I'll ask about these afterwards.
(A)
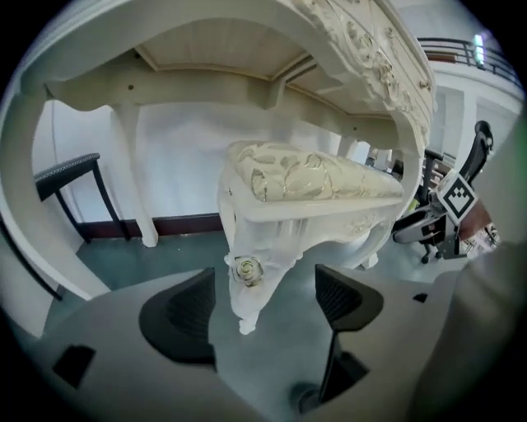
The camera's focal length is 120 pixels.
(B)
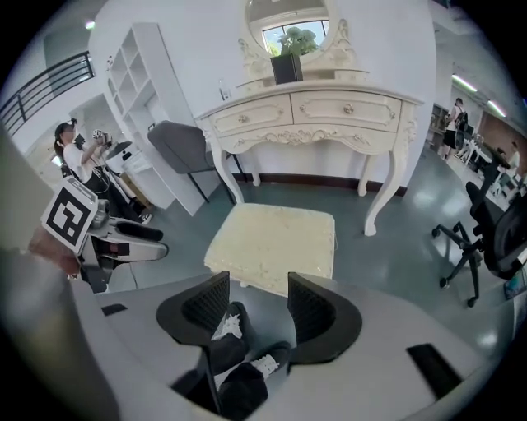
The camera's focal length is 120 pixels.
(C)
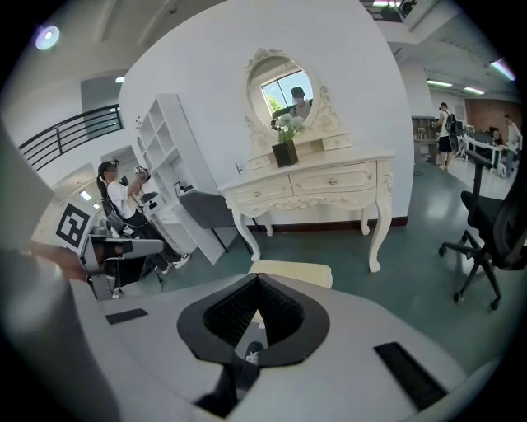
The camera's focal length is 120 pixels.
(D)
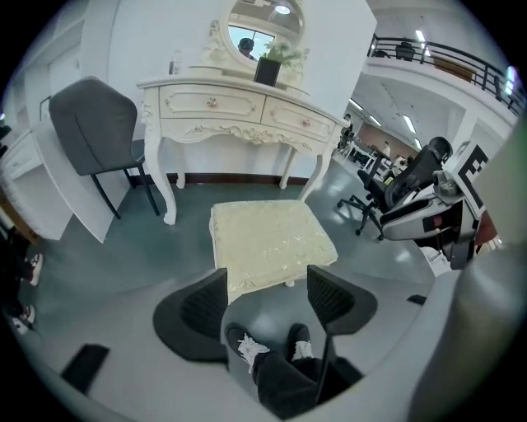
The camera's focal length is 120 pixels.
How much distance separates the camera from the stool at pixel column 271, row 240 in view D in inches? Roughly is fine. 13
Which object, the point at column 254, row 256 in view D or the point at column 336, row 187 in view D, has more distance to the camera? point at column 336, row 187 in view D
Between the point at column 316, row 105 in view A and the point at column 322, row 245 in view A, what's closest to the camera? point at column 316, row 105 in view A
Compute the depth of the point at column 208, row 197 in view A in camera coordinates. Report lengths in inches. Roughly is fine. 20
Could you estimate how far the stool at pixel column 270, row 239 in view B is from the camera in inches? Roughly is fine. 14
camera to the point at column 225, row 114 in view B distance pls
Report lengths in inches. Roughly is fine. 18
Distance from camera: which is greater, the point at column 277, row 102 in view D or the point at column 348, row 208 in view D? point at column 348, row 208 in view D
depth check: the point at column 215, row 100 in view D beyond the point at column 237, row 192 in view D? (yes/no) no
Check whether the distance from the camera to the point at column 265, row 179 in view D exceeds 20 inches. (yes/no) yes
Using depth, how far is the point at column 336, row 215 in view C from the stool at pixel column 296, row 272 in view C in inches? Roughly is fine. 32
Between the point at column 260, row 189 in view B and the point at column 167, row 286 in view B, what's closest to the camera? point at column 167, row 286 in view B
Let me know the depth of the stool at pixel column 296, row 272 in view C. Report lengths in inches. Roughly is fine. 19
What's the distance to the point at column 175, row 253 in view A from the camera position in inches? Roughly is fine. 17
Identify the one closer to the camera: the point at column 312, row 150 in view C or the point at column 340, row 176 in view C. point at column 340, row 176 in view C
